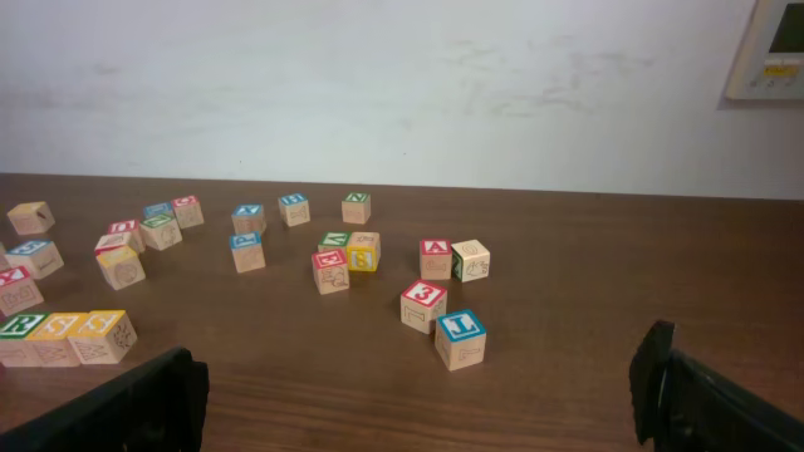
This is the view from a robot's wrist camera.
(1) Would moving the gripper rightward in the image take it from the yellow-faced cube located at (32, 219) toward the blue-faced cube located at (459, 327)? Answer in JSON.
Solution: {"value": "yes"}
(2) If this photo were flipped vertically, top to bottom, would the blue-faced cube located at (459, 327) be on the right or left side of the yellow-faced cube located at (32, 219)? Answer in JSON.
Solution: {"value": "right"}
